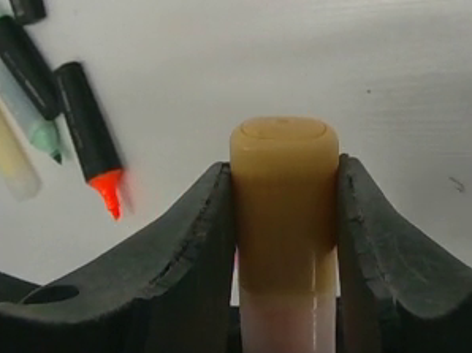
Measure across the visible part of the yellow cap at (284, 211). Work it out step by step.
Physical size ≈ 4.0 cm
Edges: (284, 117), (284, 293)
Apparent size = 293 - 117 = 176 px
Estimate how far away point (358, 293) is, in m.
0.08
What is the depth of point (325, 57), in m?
0.28
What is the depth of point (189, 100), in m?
0.34
